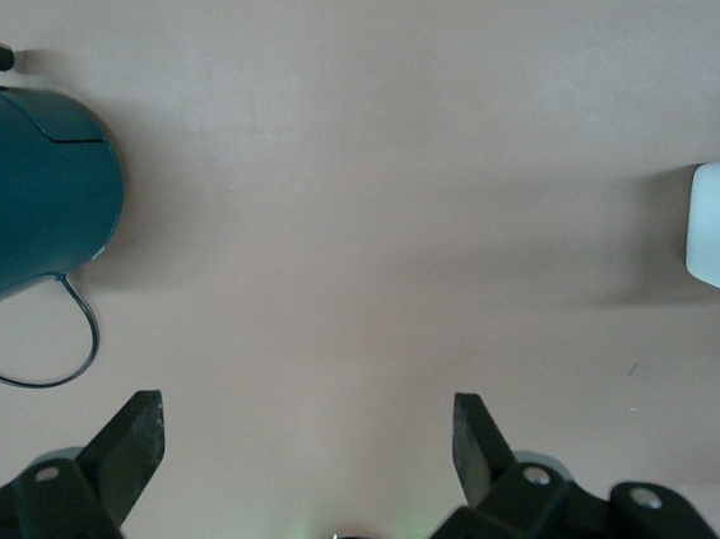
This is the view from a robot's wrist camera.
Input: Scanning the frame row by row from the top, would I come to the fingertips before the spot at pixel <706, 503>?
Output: Yes.
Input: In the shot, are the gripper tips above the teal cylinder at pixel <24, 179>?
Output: No.
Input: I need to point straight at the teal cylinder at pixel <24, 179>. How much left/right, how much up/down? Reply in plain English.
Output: 269mm left and 91mm up to line up with the teal cylinder at pixel <24, 179>.
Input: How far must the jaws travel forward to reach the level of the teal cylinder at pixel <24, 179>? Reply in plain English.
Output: About 279mm.
